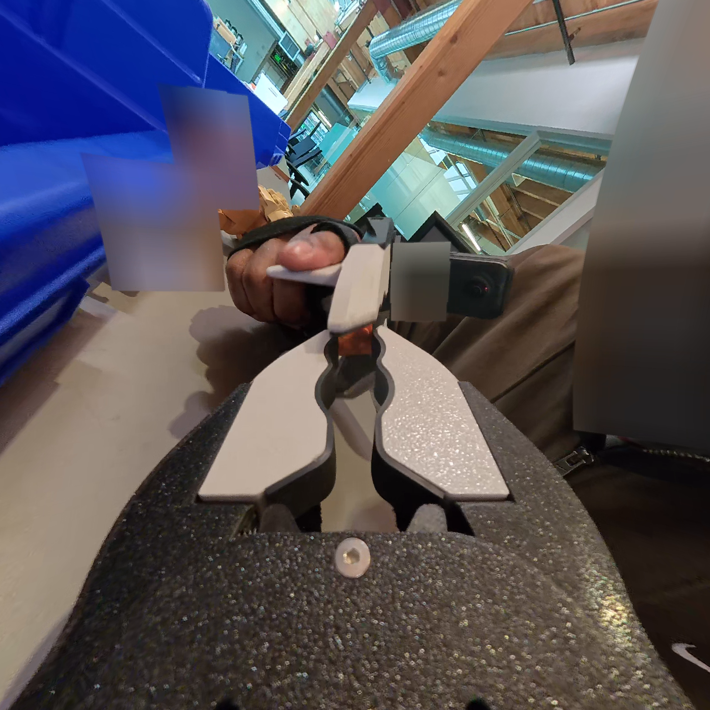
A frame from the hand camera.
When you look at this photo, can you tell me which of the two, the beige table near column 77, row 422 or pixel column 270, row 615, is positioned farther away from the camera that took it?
I think the beige table near column 77, row 422.
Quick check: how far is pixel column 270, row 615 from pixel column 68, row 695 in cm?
I get 2.5 cm.
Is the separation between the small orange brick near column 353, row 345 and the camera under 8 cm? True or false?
False
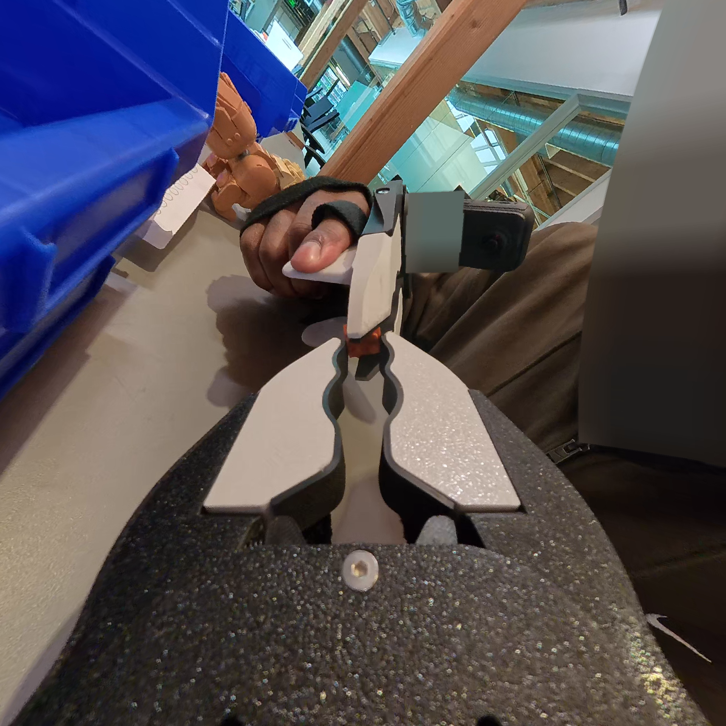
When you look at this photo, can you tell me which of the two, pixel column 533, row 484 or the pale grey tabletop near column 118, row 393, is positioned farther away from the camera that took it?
I think the pale grey tabletop near column 118, row 393.
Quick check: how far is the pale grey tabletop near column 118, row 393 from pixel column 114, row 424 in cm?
I get 1.7 cm.
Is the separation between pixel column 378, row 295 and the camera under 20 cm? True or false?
True
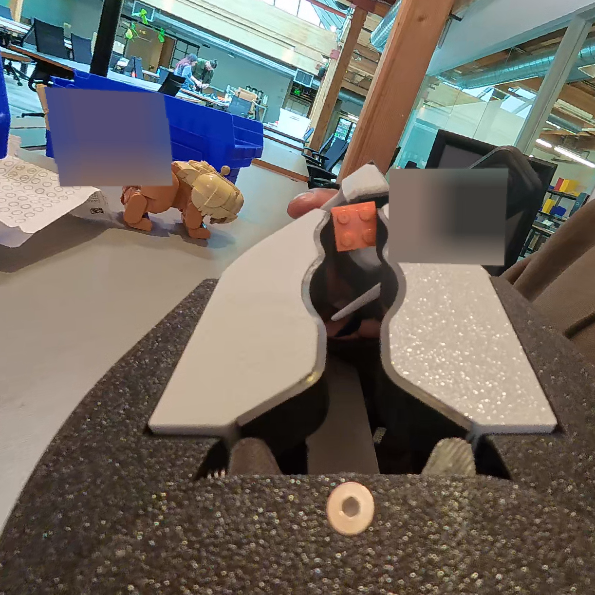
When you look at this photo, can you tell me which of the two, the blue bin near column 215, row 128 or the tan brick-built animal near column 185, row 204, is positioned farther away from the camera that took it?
I think the blue bin.
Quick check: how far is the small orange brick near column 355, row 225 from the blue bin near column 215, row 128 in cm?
I get 62.1 cm.
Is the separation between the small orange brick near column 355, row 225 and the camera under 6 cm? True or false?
False
